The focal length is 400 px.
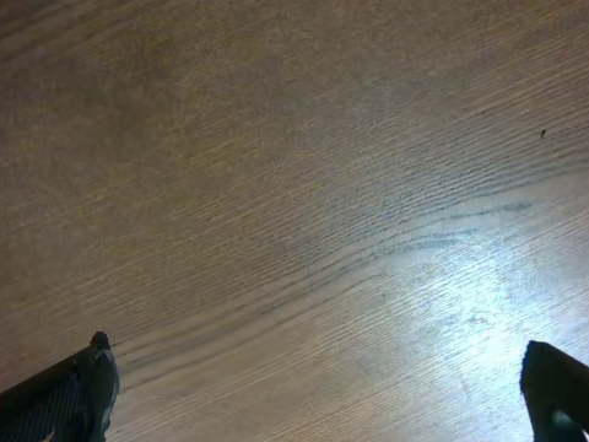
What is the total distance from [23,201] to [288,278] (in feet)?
0.442

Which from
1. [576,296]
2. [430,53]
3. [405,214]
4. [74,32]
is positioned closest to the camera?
[74,32]

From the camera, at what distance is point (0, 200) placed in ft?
0.626

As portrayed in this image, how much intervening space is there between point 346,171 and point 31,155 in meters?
0.151

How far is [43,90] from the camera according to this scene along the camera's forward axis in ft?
0.596

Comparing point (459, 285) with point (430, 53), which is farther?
point (459, 285)

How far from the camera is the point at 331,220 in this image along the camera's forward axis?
8.48 inches

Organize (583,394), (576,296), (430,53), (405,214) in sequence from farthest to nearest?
1. (576,296)
2. (405,214)
3. (430,53)
4. (583,394)

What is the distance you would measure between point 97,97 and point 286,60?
89 mm

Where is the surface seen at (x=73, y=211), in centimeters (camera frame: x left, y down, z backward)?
(10.7, -0.4, -19.6)

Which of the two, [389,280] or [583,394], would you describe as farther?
[389,280]

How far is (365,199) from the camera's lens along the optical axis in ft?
0.705

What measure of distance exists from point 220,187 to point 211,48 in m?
0.066

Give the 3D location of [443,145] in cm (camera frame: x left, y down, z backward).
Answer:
(-8.2, -4.1, -21.3)

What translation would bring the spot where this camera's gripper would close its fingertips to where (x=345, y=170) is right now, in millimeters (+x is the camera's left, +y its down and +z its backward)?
(-24, -61, -115)

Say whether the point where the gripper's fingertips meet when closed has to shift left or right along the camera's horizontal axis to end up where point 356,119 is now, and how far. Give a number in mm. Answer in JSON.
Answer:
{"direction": "right", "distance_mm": 29}

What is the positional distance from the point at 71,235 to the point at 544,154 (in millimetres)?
259

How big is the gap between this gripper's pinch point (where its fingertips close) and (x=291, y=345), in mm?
142

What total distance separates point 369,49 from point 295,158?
0.066 m

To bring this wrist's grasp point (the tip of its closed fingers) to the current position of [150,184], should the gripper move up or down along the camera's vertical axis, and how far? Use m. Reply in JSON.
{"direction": "up", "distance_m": 0.052}

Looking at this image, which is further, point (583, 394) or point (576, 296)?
point (576, 296)

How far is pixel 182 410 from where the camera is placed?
0.761ft

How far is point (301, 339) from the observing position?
0.231m

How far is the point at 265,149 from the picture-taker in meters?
0.201

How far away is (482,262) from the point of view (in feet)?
0.772

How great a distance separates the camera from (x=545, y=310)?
25.1 centimetres

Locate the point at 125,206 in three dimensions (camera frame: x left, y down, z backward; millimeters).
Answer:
(83, -7, -199)
